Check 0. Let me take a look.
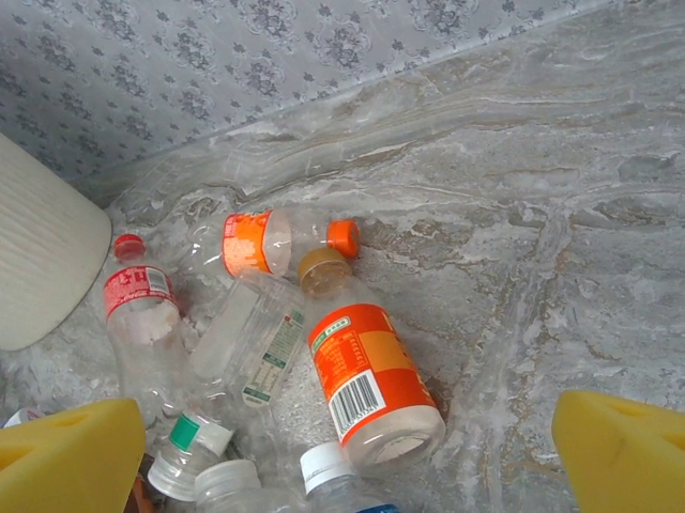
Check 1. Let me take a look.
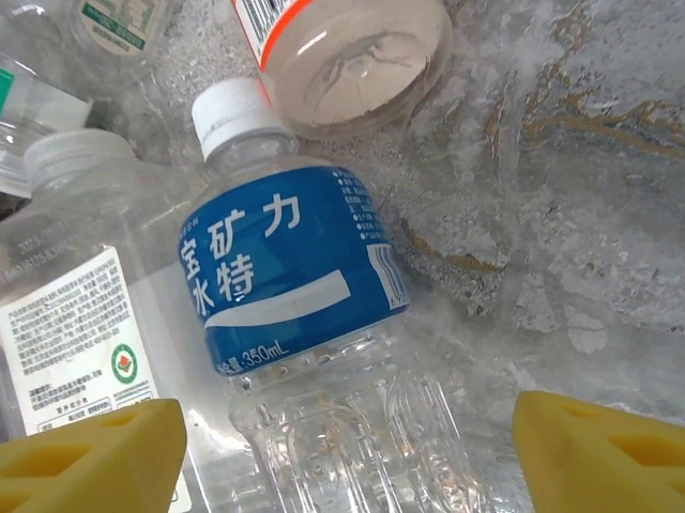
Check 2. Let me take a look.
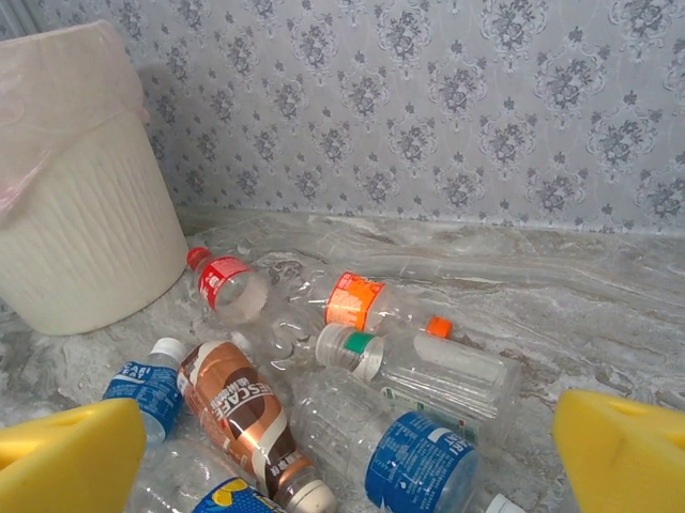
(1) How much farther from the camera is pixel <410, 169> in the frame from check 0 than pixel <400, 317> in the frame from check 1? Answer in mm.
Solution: 221 mm
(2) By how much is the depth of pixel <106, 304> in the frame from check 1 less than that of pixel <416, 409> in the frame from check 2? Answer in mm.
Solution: 163 mm
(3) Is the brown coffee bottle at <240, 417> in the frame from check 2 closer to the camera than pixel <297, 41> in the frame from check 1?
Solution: nope
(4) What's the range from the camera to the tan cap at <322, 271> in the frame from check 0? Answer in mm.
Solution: about 314 mm
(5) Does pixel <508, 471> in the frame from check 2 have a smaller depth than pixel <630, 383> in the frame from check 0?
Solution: nope
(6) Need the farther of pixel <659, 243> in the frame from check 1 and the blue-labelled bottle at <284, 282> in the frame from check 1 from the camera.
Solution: pixel <659, 243> in the frame from check 1
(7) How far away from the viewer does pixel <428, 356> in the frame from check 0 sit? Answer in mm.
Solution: about 283 mm
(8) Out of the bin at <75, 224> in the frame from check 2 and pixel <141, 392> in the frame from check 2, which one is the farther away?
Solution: the bin at <75, 224> in the frame from check 2
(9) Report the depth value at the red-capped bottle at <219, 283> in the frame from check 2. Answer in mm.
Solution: about 432 mm
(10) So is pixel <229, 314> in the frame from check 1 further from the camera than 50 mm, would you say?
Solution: yep
